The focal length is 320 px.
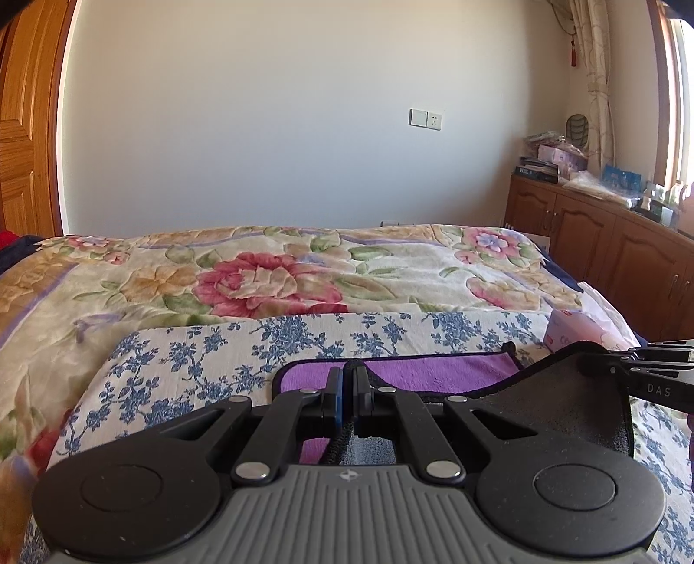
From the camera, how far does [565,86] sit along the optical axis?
1331 millimetres

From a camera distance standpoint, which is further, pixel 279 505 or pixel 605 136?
pixel 605 136

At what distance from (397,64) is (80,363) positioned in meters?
1.613

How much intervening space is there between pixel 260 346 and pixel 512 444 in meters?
0.323

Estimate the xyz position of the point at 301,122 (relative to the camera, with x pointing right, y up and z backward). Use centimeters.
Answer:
(-22.2, 79.8, -128.6)

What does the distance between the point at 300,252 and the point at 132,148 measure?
1.202 metres

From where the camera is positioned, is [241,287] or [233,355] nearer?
[233,355]

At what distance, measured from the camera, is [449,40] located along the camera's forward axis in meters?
1.180

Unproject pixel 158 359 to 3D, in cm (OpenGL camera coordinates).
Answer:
(-21.3, -6.5, -31.0)

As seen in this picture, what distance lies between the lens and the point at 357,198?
1.499m

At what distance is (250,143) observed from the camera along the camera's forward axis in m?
1.282

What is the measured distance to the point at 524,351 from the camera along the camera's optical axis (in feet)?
1.252

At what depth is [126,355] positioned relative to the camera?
0.987 feet

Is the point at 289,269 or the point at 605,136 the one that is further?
the point at 605,136

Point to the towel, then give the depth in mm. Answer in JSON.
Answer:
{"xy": [434, 373], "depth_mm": 325}

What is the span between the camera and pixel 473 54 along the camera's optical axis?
48.27 inches

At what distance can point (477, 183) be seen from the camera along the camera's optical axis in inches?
61.53

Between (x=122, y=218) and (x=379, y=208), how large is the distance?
1.306 metres
